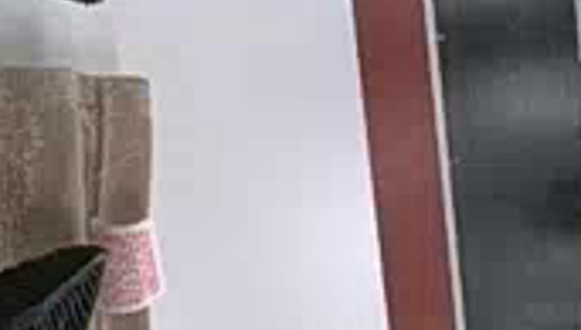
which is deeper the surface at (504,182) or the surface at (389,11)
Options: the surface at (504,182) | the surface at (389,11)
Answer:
the surface at (504,182)
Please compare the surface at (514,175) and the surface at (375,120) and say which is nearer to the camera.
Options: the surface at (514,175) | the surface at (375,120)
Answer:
the surface at (375,120)
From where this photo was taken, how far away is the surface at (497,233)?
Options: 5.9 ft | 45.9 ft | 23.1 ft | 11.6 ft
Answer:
11.6 ft
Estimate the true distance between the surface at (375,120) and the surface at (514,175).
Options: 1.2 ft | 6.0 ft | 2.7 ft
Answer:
6.0 ft
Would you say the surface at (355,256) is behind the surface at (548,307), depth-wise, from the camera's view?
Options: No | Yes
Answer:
No
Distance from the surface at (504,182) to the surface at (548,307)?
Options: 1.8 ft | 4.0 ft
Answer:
4.0 ft
